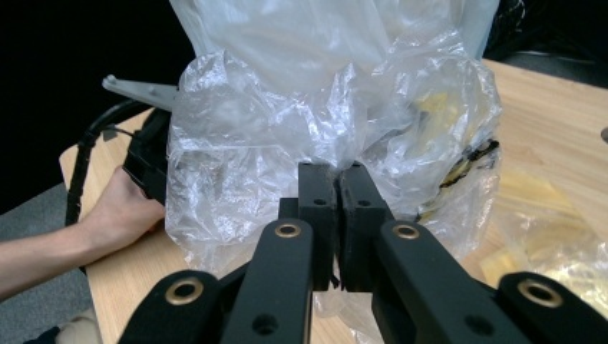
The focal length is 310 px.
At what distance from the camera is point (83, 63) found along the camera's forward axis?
1094 millimetres

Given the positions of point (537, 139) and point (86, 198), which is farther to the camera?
point (86, 198)

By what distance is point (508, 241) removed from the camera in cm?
25.8

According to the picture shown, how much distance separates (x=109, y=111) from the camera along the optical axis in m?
0.279

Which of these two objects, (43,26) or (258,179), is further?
(43,26)

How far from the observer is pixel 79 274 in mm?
1073

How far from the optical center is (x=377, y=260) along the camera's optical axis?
0.077 metres

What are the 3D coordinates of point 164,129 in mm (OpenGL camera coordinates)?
(-119, 36, -266)

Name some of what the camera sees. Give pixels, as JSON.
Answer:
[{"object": "crumpled clear plastic bag", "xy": [287, 144]}]

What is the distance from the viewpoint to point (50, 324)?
0.955m

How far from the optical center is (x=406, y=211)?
12.3cm

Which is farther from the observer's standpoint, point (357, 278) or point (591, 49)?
point (591, 49)

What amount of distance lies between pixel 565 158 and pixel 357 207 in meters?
0.353

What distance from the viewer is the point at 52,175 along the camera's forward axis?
4.138ft

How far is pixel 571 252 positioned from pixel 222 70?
11.43 inches

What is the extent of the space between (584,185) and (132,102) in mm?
430

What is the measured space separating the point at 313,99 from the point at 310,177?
0.046m

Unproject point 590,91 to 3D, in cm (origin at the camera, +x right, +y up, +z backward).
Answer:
(36.0, 10.1, -38.9)
